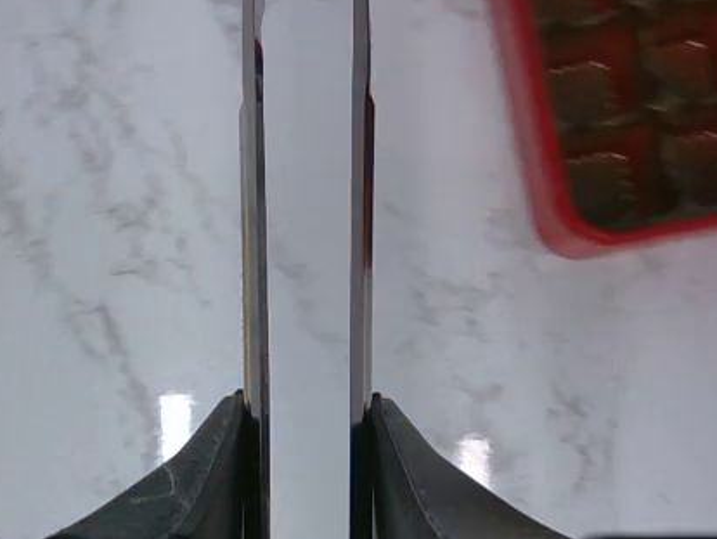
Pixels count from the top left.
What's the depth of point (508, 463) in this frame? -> Somewhere near 31.4 centimeters.
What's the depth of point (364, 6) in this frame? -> Somewhere near 34.0 centimeters.
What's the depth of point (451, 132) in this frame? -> Somewhere near 33.1 centimeters.
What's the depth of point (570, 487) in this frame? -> Somewhere near 31.1 centimeters.
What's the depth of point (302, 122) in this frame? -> Somewhere near 33.7 centimeters.
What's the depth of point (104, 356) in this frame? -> Somewhere near 33.5 centimeters.
